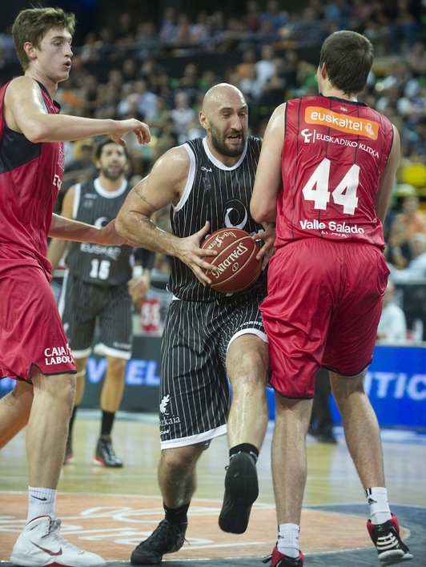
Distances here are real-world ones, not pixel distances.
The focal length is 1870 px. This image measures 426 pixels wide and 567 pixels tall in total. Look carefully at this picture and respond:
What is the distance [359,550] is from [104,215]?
23.7 feet

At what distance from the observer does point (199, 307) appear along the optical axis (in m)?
9.20

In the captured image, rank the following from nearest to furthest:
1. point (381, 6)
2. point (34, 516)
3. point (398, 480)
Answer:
1. point (34, 516)
2. point (398, 480)
3. point (381, 6)

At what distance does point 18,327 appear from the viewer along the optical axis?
8.27 meters

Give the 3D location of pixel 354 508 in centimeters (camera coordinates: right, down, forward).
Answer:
(91, 145, 1202)

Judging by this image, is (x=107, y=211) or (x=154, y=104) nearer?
(x=107, y=211)

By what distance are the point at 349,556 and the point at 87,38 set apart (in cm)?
4046

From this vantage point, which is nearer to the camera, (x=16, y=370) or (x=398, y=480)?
(x=16, y=370)

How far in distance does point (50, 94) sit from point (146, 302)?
14.7 meters

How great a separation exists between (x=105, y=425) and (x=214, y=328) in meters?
6.69

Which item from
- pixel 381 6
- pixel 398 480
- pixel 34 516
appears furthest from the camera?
pixel 381 6

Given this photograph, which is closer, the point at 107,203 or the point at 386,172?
the point at 386,172

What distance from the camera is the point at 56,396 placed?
324 inches

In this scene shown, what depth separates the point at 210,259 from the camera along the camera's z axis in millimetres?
8562

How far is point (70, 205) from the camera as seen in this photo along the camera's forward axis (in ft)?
53.2

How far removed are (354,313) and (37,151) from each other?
1654mm

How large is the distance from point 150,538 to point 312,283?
5.64ft

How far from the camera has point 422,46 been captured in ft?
113

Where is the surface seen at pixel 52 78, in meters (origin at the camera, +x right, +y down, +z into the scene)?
(-0.77, -0.98, 8.93)

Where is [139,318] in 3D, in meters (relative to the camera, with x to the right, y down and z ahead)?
(-0.94, 0.45, 23.94)

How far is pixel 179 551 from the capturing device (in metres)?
9.35

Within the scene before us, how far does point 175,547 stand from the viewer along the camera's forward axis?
29.9ft

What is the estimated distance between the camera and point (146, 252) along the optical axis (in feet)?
55.5
